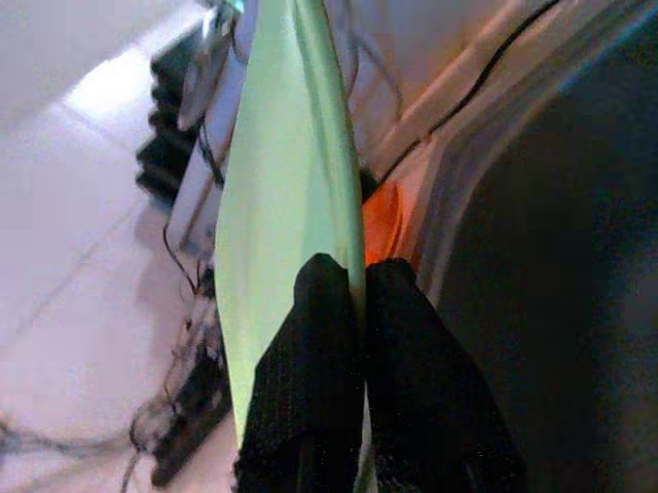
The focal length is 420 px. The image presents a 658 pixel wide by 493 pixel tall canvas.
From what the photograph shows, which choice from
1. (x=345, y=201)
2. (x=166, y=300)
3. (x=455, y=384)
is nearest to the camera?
(x=455, y=384)

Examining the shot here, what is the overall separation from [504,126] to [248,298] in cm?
23.1

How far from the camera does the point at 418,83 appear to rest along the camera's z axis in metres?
0.42

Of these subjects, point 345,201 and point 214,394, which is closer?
point 345,201

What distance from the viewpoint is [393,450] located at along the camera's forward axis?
2.45 inches

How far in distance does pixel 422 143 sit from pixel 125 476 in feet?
2.34

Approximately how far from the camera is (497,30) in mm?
351

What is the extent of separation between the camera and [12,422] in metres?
0.64

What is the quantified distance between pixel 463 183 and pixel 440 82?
0.14 meters

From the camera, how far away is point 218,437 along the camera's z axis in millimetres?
520

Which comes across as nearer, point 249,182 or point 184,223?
point 249,182

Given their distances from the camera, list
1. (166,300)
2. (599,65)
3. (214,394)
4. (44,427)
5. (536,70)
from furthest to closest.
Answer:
(166,300) > (44,427) > (214,394) > (536,70) > (599,65)

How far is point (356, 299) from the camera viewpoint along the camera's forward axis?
0.08 metres

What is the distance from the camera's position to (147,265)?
2.739 ft

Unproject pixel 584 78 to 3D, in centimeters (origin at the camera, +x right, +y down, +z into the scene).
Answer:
(16.6, -10.5, 26.2)

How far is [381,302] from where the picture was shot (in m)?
0.08

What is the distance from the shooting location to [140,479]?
2.260 feet

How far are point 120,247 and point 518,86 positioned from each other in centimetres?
78.1

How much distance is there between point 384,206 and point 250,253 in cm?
20.3

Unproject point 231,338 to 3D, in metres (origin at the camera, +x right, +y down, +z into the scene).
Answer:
(-0.056, 0.056, 0.235)

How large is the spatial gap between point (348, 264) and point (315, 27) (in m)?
0.05

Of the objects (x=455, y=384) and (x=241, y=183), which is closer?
(x=455, y=384)

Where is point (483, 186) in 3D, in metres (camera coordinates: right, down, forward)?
(0.115, -0.041, 0.303)
